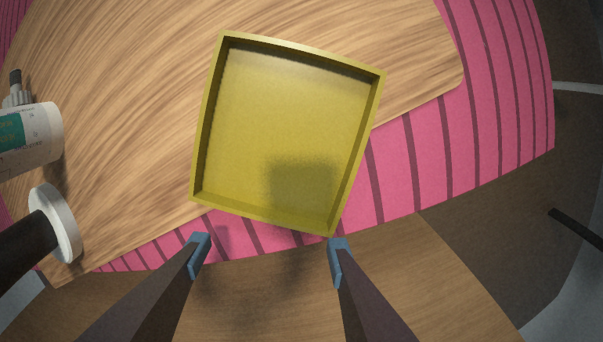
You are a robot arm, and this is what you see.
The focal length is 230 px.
**Question:** Find the depth of the tray at (282, 131). Measure in cm. Just the number.
**Answer:** 11.8

**Question:** Find the depth of the point at (292, 154). Measure in cm. Just the number.
**Answer:** 12.2

**Question:** Find the depth of the point at (352, 245). Measure in cm. Just the number.
**Answer:** 57.6

**Question:** Find the depth of the point at (481, 294). Measure in cm. Just the number.
**Answer:** 28.6

**Question:** Find the depth of the point at (149, 271). Measure in cm. Just the number.
**Answer:** 67.3

**Question:** Find the depth of the point at (407, 10). Measure in cm. Just the number.
**Answer:** 10.0

